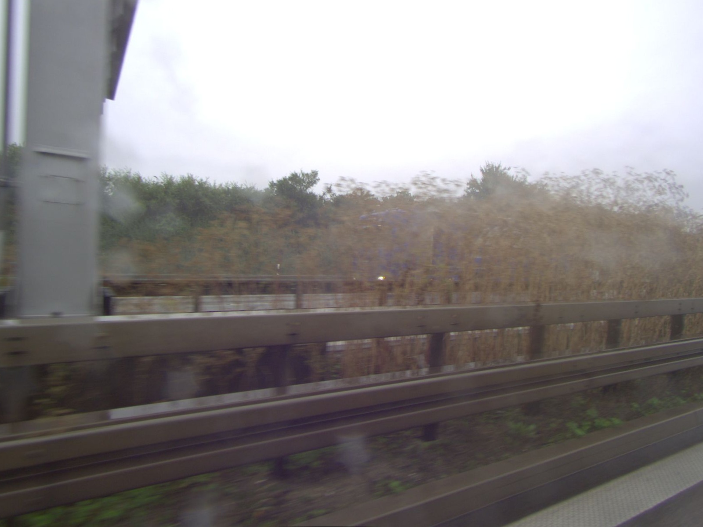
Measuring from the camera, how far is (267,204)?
4776 mm

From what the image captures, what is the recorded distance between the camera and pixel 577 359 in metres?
3.88

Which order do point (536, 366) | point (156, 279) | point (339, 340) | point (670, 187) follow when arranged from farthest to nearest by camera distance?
1. point (670, 187)
2. point (156, 279)
3. point (536, 366)
4. point (339, 340)

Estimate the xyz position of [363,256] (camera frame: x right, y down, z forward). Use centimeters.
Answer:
(13, -8, 490)

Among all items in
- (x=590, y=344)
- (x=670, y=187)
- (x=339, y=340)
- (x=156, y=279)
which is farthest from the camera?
(x=670, y=187)

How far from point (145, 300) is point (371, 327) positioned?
1415mm

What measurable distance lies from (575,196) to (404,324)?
356cm

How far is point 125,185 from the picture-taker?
2536cm

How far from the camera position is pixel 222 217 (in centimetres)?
471

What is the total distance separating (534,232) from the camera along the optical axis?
4551mm

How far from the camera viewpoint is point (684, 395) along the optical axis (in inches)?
192

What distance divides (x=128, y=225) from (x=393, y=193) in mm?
22811

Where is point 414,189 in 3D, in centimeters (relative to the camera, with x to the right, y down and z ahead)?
(72, -82, 501)

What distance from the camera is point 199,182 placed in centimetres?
2772

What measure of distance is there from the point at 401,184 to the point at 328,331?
2.85 metres

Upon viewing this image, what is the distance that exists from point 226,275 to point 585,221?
404cm

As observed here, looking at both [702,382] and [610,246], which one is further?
[702,382]

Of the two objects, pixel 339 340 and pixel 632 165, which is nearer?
pixel 339 340

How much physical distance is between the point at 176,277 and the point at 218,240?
2.09 ft

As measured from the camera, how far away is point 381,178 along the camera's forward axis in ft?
16.2

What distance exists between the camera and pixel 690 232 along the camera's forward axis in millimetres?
6340

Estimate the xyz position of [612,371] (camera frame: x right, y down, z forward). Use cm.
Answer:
(243, 98, 418)

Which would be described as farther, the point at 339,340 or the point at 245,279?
the point at 245,279
